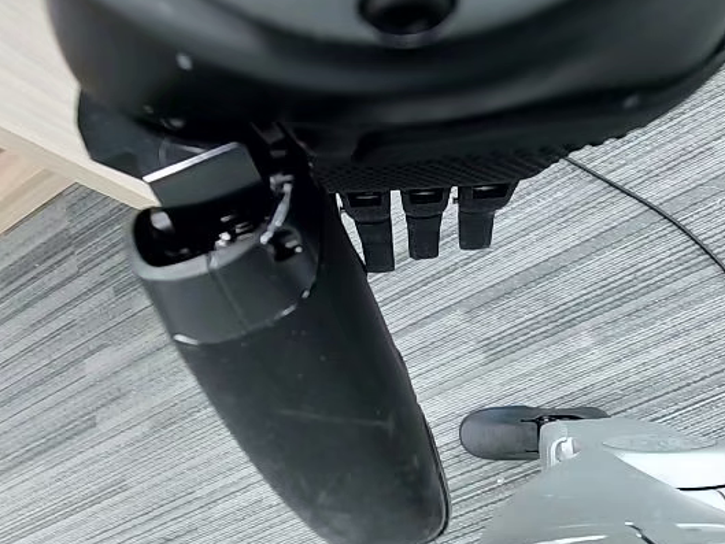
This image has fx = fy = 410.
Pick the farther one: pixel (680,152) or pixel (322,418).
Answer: pixel (680,152)
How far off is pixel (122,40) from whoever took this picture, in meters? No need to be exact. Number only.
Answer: 0.05
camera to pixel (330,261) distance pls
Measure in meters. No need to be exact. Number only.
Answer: 0.07
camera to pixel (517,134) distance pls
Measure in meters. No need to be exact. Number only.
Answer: 0.06
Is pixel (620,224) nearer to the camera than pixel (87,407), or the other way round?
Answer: pixel (620,224)
